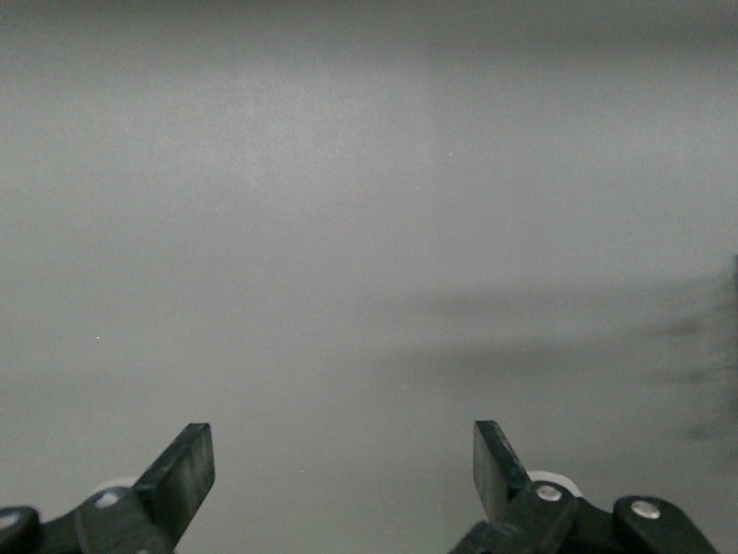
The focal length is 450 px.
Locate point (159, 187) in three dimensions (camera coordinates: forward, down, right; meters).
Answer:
(0.529, -0.112, -0.253)

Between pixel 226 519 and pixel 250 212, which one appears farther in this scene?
pixel 226 519

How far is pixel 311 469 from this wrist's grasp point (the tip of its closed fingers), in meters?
0.471

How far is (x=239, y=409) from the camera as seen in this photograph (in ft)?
1.895

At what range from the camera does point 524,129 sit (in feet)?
1.675

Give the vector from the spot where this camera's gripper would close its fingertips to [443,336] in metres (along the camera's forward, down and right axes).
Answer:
(0.392, 0.005, 0.098)

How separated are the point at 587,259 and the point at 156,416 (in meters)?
0.580

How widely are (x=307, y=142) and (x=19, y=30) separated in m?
0.343

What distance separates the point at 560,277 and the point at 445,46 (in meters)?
0.299

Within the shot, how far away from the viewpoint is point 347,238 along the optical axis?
53.6cm

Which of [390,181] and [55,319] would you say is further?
[55,319]

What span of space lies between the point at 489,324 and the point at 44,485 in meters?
0.629

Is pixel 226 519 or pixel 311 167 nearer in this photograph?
pixel 311 167

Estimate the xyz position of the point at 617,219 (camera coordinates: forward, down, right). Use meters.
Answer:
(0.527, -0.074, 0.291)

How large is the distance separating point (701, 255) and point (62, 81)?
2.553ft

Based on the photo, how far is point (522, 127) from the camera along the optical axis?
20.08 inches

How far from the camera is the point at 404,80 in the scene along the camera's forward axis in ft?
1.650

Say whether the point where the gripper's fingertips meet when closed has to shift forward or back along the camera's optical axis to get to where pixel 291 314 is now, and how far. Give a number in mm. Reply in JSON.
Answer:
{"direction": "forward", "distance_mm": 390}

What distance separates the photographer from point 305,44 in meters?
0.498

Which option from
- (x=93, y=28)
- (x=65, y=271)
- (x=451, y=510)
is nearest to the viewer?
(x=93, y=28)

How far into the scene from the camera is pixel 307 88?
0.506 meters

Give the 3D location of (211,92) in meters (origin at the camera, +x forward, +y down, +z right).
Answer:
(0.509, -0.216, -0.184)

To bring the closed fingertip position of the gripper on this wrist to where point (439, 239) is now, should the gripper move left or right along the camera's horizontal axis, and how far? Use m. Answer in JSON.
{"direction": "right", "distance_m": 0.091}

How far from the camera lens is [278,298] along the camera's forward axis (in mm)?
550

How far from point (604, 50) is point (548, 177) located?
0.487 ft

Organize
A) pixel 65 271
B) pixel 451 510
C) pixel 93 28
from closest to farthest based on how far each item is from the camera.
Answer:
pixel 93 28
pixel 65 271
pixel 451 510

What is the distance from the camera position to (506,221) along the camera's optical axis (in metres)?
0.529
